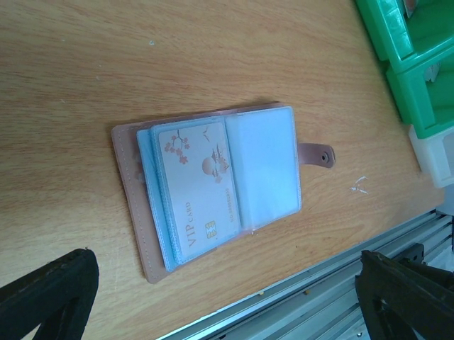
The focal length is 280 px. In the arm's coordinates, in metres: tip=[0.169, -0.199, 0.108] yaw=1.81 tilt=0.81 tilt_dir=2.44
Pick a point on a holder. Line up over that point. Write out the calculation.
Holder: at (133, 205)
Where the gripper would land: (123, 219)
Gap right in the picture ≈ 0.004 m
Gap up in the picture ≈ 0.009 m
Picture right, in the arm's axes = (cos(yaw), sin(yaw)) = (cos(1.81), sin(1.81)) = (-0.237, 0.972)
Picture up, in the arm's axes = (-sin(yaw), cos(yaw)) = (-0.972, -0.237)
Move = gap right × picture right + gap up × picture up = 0.004 × (-0.237, 0.972) + 0.009 × (-0.972, -0.237) = (-0.010, 0.002) m
Target = tip + move = (0.169, -0.199) + (-0.010, 0.002) = (0.159, -0.197) m
Length of the move = √((-0.010)² + 0.002²) = 0.010 m
Already lined up (within 0.02 m)? 0.010 < 0.02, so yes
